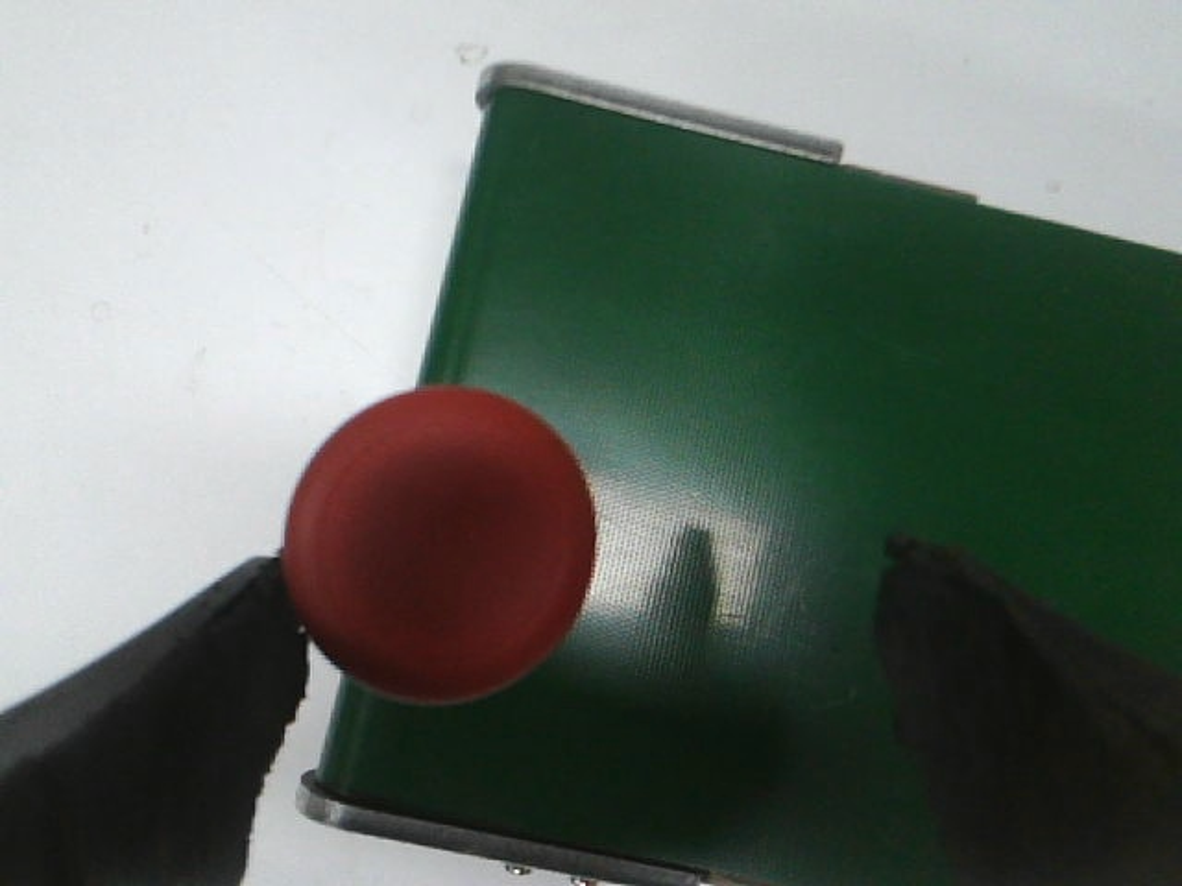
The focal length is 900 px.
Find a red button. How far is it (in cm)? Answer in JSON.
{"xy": [440, 534], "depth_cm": 11.1}
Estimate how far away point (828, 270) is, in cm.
19.9
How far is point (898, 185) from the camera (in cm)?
20.2
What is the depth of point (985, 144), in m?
0.280
